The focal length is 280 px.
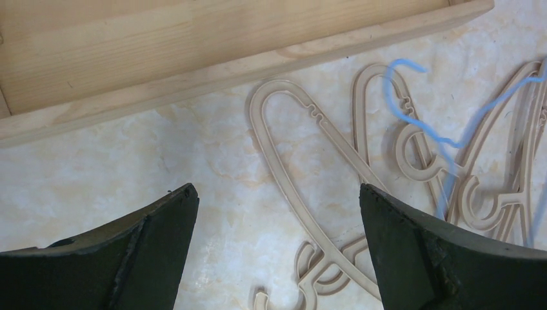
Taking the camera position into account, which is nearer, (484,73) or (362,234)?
(362,234)

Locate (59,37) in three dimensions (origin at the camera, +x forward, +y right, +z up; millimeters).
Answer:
(280, -223, 120)

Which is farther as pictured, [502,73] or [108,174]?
[502,73]

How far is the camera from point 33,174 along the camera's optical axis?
282 millimetres

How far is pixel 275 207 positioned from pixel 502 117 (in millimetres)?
365

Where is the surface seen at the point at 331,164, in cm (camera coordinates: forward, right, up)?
(35.3, 6.8, -1.2)

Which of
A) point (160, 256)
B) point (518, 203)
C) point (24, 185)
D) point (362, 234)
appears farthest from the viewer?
point (518, 203)

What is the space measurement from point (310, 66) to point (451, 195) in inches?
10.42

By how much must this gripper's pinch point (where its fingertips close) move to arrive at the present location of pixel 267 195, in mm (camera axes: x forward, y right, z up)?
(187, -13, -29)

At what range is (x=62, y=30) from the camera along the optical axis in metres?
0.280

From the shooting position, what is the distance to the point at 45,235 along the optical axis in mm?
286

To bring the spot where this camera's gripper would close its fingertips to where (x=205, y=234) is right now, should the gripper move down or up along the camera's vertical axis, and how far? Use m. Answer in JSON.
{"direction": "down", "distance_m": 0.072}

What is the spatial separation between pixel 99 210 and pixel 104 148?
0.067 meters

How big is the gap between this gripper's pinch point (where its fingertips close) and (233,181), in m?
0.186

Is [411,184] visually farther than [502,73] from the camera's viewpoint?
No

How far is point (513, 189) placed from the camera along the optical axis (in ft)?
1.343

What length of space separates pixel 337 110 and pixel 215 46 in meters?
0.164

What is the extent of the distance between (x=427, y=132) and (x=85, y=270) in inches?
16.11

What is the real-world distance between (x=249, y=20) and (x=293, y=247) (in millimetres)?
275

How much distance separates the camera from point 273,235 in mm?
339

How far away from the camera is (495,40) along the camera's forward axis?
1.329 feet

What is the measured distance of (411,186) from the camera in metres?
0.379

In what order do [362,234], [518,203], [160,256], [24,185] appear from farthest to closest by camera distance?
[518,203], [362,234], [24,185], [160,256]

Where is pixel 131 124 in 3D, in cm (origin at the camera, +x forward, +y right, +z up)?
(30.1, -16.0, 3.3)

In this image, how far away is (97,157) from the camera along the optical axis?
0.294 m

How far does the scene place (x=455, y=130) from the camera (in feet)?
1.287

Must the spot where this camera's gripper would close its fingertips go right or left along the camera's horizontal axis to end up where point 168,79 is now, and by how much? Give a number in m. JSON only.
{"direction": "left", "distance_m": 0.103}
